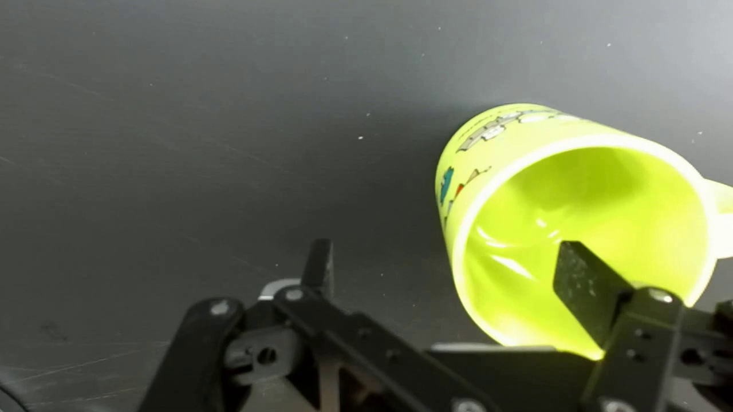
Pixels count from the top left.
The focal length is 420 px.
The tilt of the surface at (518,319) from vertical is 3°.
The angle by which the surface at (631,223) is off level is 89°.
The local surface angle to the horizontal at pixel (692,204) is 79°.
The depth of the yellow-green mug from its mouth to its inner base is 95 mm.
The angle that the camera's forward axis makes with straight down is 21°.
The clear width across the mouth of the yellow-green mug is 74 mm.
